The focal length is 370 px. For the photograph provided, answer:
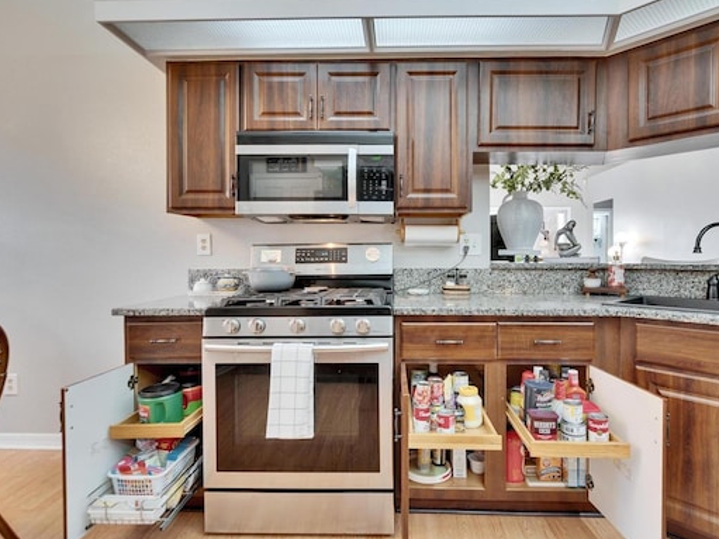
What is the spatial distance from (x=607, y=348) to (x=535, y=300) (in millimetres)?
361

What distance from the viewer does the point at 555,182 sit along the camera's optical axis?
2.09 m

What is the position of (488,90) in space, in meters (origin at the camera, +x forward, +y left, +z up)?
(1.71, -0.61, 0.84)

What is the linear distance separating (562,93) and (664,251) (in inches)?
106

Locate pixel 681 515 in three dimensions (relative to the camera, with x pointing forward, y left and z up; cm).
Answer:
(128, -118, -90)

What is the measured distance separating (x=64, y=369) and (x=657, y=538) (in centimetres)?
290

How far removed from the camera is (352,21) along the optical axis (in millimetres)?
1521

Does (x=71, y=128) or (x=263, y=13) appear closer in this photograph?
(x=263, y=13)

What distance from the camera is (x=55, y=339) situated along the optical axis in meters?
2.31

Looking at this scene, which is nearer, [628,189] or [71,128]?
[71,128]

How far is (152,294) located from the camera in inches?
88.3

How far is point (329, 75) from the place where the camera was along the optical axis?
177cm

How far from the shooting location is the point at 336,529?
58.1 inches

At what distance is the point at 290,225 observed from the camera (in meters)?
2.13

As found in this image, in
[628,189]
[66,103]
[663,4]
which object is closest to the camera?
[663,4]

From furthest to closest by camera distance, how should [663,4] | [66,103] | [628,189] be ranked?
1. [628,189]
2. [66,103]
3. [663,4]

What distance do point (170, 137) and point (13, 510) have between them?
1792 millimetres

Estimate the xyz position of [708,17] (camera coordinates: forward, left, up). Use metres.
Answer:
(1.36, -1.37, 0.99)

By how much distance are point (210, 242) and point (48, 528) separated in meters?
1.40

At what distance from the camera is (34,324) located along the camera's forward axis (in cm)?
232

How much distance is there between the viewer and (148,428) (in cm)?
149

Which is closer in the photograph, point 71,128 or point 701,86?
point 701,86

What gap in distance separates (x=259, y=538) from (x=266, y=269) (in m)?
1.13
